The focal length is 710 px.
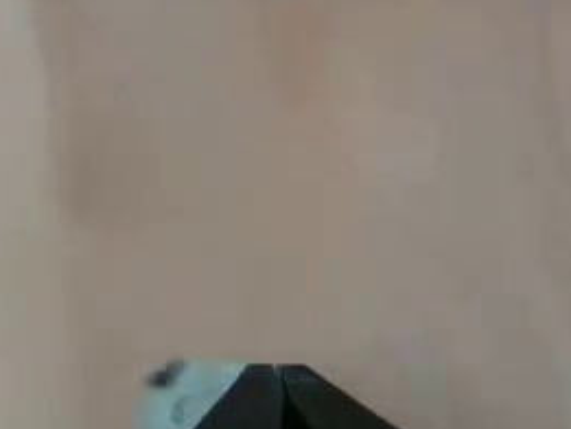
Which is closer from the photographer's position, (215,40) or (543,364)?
(543,364)

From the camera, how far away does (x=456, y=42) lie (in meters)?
0.148

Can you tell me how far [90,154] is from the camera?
161mm

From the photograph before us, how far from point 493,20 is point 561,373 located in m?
0.071

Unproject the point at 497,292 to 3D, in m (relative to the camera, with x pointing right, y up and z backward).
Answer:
(0.035, -0.013, -0.123)

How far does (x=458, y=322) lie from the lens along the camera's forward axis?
12.2 centimetres

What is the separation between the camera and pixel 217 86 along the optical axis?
6.29 inches

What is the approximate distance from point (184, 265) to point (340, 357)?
1.46 inches

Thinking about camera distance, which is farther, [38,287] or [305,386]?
[38,287]

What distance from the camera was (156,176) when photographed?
0.153m

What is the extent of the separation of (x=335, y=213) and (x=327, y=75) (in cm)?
3.3

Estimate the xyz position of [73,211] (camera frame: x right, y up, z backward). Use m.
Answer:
(-0.048, 0.001, -0.155)

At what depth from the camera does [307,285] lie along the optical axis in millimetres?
132

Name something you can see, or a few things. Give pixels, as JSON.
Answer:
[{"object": "packet", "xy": [202, 399]}]

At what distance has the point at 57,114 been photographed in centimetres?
16.9

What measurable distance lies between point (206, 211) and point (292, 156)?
0.021 meters

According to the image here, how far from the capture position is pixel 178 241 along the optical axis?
14.4 cm

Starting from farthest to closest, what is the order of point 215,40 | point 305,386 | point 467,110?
point 215,40
point 467,110
point 305,386
